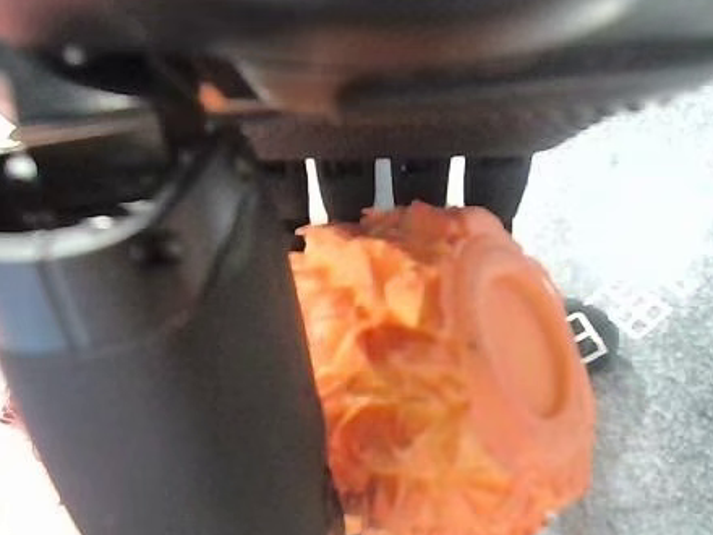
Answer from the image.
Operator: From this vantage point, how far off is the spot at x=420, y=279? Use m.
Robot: Approx. 0.088 metres.
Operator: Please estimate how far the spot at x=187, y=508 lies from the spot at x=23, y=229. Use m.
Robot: Approx. 0.037 metres.
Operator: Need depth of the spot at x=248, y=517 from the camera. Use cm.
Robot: Approx. 6.5 centimetres.
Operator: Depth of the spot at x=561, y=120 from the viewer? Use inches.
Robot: Approx. 2.5 inches.
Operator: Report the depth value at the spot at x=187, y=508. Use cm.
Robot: Approx. 6.0 centimetres.
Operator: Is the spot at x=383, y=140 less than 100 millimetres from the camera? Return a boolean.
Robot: True
